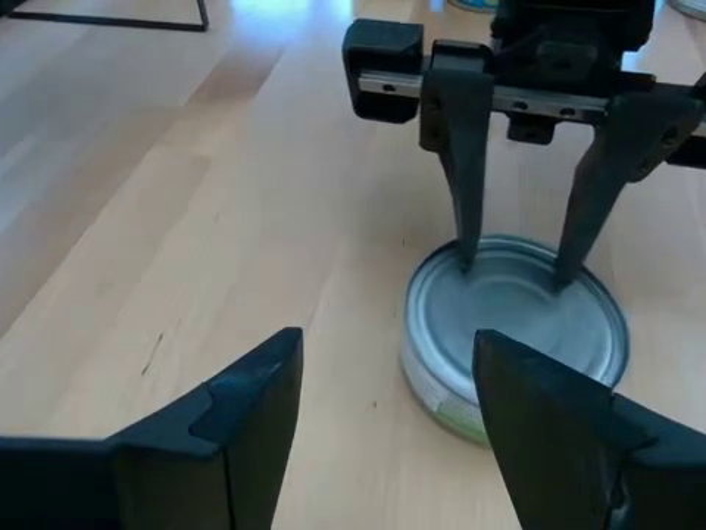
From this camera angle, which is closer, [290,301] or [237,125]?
[290,301]

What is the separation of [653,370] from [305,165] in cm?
21.2

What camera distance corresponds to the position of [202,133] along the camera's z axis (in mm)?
317

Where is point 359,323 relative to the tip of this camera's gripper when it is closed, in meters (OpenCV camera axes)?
(-0.003, 0.007, 0.113)

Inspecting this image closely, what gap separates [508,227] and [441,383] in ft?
0.374

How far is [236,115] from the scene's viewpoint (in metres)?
0.332

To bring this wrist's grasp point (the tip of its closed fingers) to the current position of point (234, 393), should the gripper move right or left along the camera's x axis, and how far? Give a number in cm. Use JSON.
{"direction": "left", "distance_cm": 2.3}

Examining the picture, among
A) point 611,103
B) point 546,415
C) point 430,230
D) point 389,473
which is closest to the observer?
point 546,415

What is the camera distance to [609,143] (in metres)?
0.203

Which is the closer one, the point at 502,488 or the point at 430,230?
the point at 502,488

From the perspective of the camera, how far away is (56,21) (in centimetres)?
42.4

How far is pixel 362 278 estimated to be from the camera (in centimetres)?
24.0

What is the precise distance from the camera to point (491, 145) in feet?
1.030

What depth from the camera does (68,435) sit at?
186 millimetres

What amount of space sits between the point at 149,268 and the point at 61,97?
19.8cm

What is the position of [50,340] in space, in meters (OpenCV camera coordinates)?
(-0.140, 0.035, 0.213)

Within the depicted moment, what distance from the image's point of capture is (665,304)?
9.18 inches

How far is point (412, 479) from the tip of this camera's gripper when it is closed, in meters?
0.093

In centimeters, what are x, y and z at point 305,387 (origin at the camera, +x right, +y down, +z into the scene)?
(-2.1, 5.2, 20.1)

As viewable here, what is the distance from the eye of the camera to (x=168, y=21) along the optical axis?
0.426 m

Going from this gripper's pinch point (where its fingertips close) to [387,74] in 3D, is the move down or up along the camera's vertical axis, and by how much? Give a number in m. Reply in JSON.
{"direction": "up", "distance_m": 0.107}

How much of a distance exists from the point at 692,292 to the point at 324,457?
195 mm

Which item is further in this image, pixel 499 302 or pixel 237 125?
pixel 237 125

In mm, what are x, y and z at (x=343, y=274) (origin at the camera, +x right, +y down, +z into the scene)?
(-5, 5, 242)

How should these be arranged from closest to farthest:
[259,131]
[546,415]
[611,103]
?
[546,415], [611,103], [259,131]

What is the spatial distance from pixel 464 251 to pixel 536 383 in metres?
0.146

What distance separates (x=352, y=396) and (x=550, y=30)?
0.575ft
